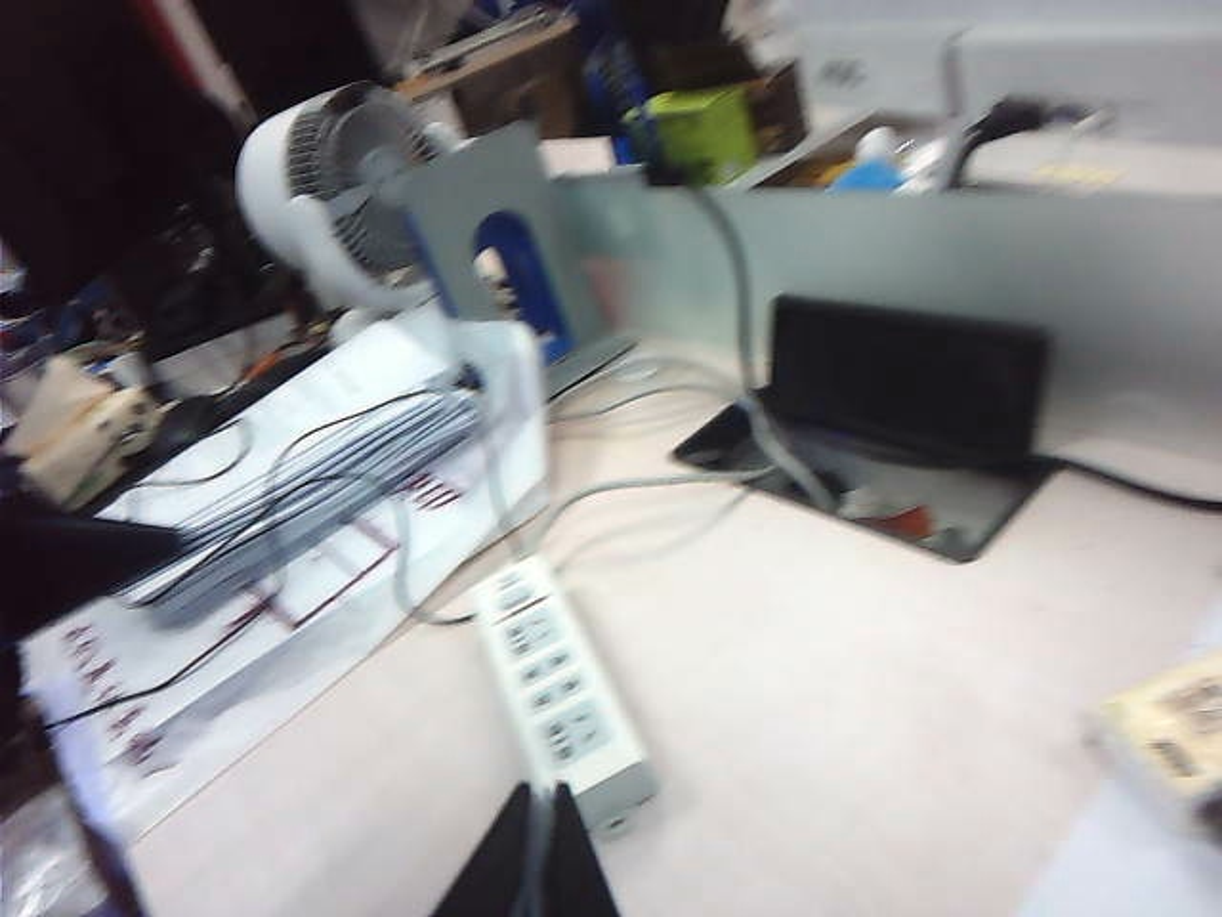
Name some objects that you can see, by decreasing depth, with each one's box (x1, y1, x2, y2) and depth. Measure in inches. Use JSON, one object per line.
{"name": "green box", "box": [647, 86, 756, 183], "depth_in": 38.1}
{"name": "white fan", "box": [237, 82, 458, 321], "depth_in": 36.1}
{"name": "white power strip", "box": [472, 556, 657, 831], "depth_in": 17.9}

